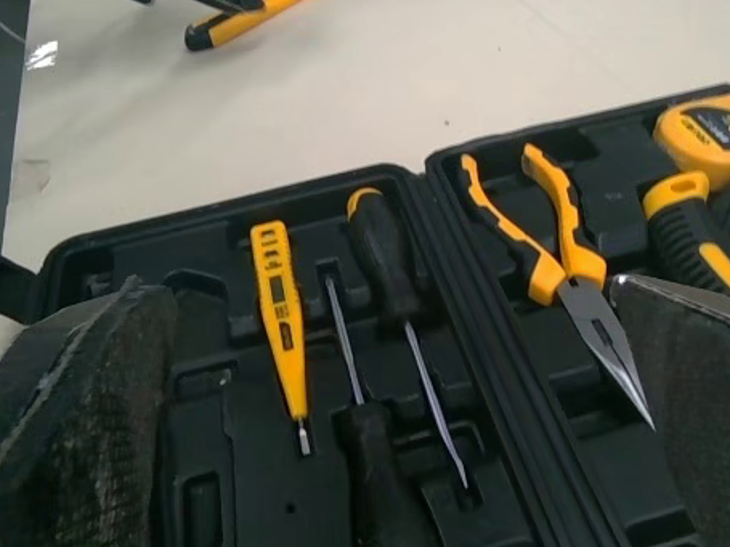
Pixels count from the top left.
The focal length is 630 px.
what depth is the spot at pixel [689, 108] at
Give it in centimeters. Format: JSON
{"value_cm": 31.6}
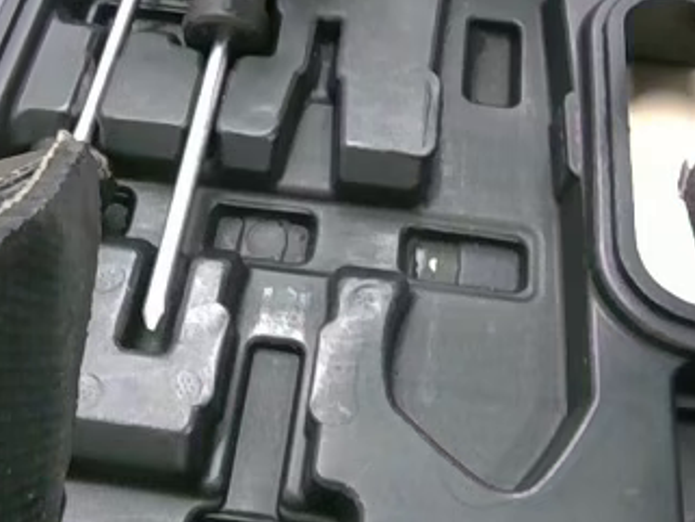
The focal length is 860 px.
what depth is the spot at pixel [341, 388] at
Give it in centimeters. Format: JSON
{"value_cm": 15.6}
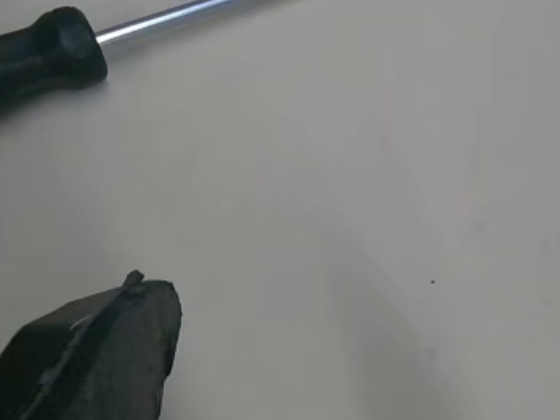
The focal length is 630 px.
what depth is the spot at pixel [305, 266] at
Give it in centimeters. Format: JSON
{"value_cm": 15.7}
